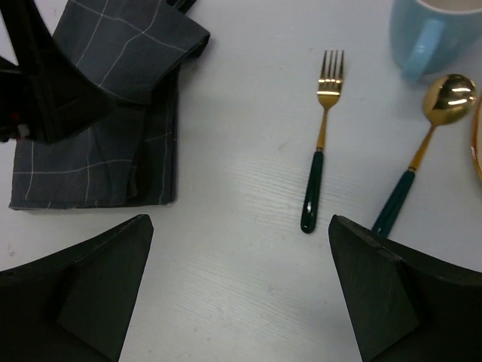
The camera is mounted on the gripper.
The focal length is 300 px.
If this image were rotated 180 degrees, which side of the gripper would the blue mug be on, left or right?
left
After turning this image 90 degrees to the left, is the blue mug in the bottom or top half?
top
